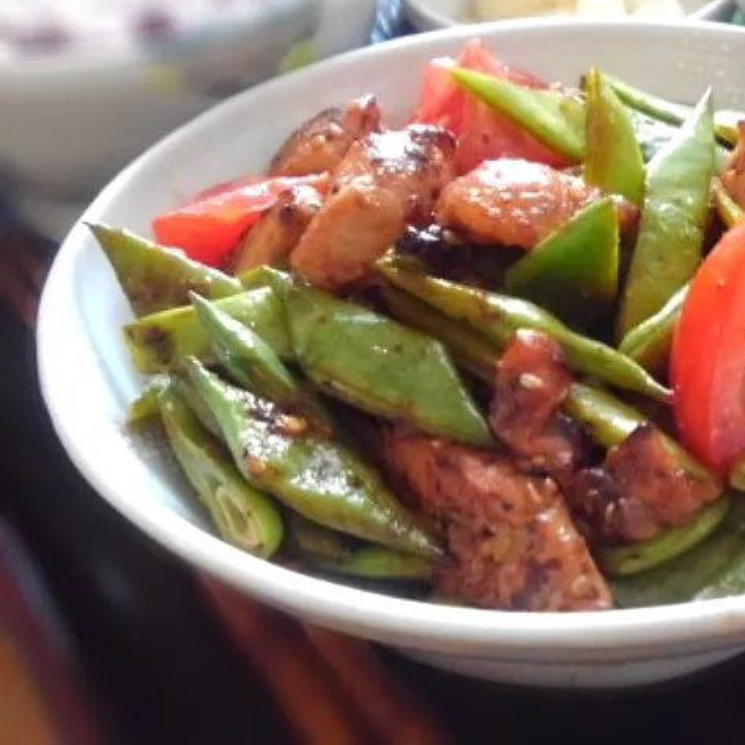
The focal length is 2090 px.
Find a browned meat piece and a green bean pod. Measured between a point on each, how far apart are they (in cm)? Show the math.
Browned meat piece: at (496, 528), depth ≈ 32.5 cm
Green bean pod: at (520, 317), depth ≈ 34.2 cm
Offset across the image ≈ 3.3 cm
Depth offset = 34.2 − 32.5 = 1.7 cm
Distance = √(offset across the image² + depth offset²) = √(3.3² + 1.7²) = 3.7 cm
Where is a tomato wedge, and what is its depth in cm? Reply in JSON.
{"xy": [742, 350], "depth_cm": 33.1}
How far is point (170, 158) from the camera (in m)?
0.40
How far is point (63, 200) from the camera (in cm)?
46.6
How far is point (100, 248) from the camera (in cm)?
37.9
